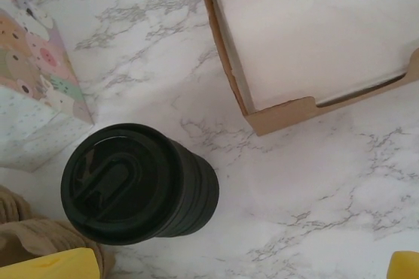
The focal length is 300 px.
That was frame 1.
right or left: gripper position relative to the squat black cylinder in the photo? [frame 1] Right.
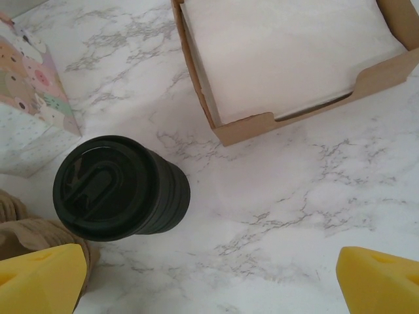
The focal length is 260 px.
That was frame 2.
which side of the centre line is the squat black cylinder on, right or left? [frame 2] Left.
